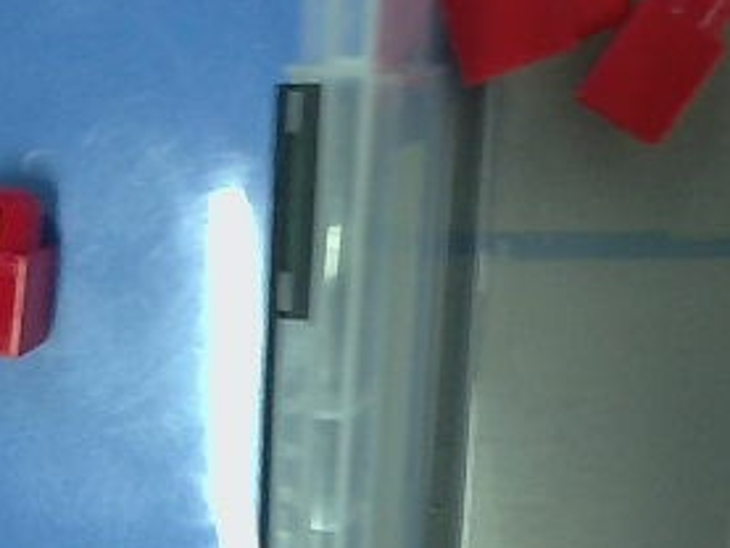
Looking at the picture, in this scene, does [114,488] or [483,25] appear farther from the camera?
[114,488]

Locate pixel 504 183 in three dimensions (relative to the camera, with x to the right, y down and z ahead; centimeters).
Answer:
(4.9, -3.2, 43.8)

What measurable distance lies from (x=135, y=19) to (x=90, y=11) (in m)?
0.016

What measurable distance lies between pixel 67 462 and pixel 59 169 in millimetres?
112

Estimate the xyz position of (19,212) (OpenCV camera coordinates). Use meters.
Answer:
(-0.121, -0.022, 0.431)

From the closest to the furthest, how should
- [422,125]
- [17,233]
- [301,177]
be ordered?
[301,177] < [422,125] < [17,233]

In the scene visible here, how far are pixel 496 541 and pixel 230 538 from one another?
102 mm

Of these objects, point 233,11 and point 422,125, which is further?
point 233,11

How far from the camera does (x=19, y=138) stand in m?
0.450

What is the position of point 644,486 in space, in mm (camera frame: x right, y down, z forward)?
(103, 79, 450)

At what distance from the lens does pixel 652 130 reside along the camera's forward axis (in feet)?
1.312

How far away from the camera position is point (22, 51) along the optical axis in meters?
0.445

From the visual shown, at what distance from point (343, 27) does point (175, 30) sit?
184mm

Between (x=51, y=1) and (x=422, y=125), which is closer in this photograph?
(x=422, y=125)

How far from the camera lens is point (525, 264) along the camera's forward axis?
441 millimetres

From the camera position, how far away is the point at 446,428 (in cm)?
45.1

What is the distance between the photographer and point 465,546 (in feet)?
1.498

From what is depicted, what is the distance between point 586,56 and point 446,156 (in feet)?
0.194

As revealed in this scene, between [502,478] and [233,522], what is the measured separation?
105 millimetres

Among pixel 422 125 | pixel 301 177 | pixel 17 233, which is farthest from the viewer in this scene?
pixel 17 233

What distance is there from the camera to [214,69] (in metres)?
0.442

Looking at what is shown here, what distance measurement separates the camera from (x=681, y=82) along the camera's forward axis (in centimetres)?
39.7

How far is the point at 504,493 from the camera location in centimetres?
45.3
